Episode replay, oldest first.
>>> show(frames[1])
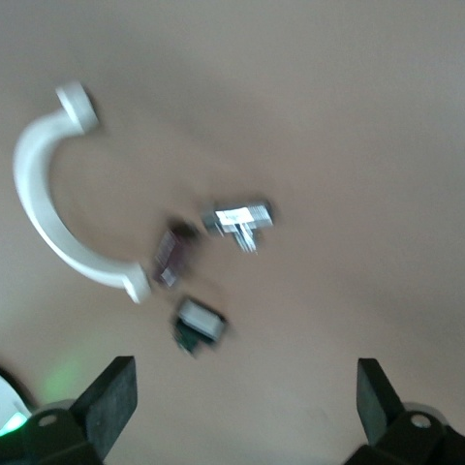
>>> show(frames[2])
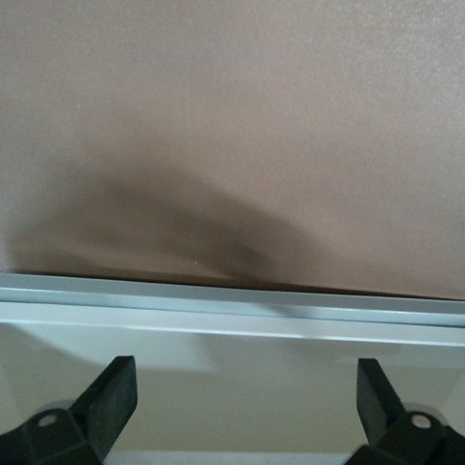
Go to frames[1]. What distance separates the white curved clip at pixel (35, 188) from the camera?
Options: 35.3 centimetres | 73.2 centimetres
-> 35.3 centimetres
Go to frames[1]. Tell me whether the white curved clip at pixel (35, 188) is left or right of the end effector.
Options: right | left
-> left
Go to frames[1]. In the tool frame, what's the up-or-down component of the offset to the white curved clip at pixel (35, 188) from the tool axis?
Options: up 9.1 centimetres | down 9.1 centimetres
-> up 9.1 centimetres
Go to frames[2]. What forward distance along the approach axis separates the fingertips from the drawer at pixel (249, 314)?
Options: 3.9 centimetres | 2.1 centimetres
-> 2.1 centimetres
